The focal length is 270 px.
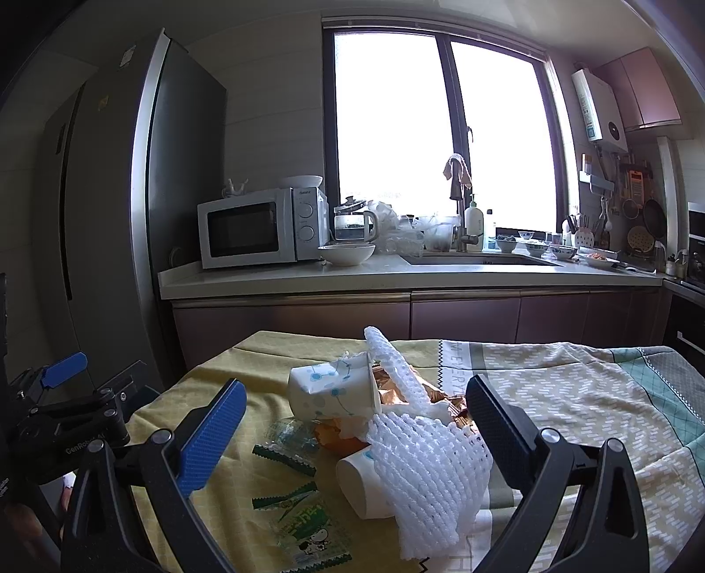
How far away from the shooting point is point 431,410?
8.51 inches

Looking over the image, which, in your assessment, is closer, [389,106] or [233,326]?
[233,326]

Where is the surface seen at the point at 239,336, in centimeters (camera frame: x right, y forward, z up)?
(-33.4, 73.0, -8.8)

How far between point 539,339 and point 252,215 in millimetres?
1028

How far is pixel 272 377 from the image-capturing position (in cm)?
36.1

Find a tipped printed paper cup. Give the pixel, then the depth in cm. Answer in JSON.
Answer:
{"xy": [326, 392], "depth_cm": 22.0}

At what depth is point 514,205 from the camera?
126.1cm

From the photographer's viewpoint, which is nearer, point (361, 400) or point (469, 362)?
point (361, 400)

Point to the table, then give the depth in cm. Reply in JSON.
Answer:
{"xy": [573, 388], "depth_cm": 27.7}

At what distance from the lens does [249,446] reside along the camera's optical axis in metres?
0.238

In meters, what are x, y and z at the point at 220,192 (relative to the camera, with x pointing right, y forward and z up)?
(-0.639, 1.090, 0.539)

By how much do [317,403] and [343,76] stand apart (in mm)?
1577

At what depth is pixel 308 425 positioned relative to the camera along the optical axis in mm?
253

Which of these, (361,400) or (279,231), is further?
(279,231)

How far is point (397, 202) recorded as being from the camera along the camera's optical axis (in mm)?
1261

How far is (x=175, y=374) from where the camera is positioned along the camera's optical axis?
0.757 metres

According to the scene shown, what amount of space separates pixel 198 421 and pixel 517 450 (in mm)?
103

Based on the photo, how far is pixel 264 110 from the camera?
1021 millimetres

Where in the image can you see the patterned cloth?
(595, 397)

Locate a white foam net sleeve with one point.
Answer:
[432,467]

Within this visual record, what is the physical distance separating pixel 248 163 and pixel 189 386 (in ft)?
3.744
